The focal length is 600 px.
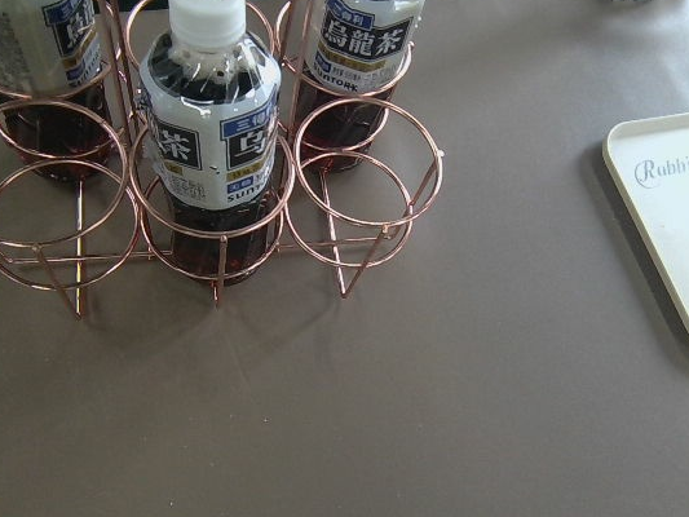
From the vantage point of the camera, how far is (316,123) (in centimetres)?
40.5

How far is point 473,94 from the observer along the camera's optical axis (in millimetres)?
539

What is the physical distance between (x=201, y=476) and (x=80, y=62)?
0.817 feet

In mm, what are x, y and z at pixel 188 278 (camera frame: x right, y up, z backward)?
(-109, -14, -416)

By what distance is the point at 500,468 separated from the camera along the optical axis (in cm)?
41.0

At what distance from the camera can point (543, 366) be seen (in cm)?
44.8

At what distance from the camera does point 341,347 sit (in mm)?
421

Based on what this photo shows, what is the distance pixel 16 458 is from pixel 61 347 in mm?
70

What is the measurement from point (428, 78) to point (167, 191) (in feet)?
0.974

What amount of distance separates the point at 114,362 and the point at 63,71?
0.179 meters

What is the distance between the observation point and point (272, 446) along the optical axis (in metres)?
0.384

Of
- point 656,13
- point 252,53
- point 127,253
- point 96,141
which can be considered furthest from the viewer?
point 656,13

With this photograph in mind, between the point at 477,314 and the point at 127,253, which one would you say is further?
the point at 477,314

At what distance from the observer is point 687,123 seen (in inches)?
22.64

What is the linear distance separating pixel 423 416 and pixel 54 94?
302mm

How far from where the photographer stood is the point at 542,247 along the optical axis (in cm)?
49.0

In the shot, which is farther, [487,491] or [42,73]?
[487,491]

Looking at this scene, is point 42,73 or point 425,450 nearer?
point 42,73

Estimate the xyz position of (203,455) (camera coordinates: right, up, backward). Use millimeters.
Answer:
(-88, -124, -373)

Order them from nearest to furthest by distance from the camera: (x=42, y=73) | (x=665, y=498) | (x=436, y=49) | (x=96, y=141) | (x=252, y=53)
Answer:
(x=252, y=53)
(x=42, y=73)
(x=96, y=141)
(x=665, y=498)
(x=436, y=49)

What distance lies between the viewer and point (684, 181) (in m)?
0.550

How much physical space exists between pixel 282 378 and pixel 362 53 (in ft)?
0.694

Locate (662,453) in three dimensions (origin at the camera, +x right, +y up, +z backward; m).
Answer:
(0.233, -0.143, -0.440)
